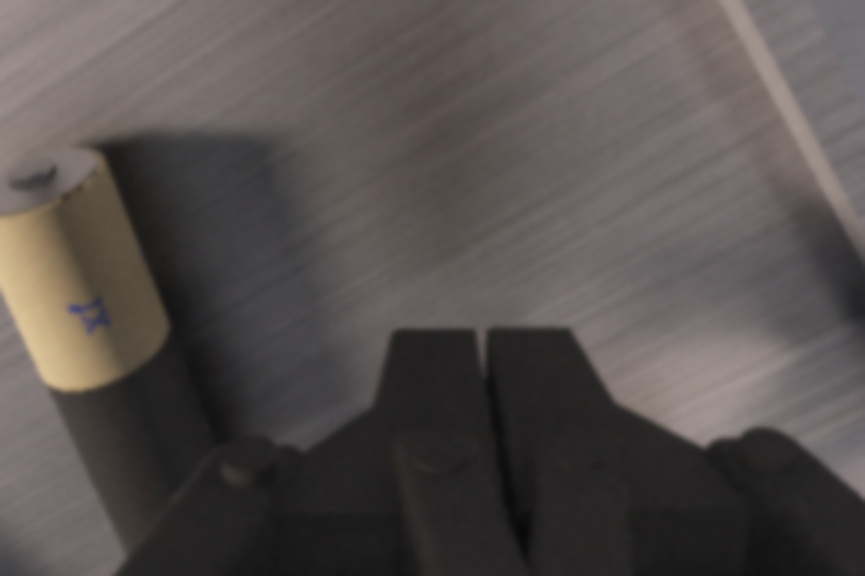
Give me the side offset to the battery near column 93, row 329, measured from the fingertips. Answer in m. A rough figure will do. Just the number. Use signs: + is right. -0.04
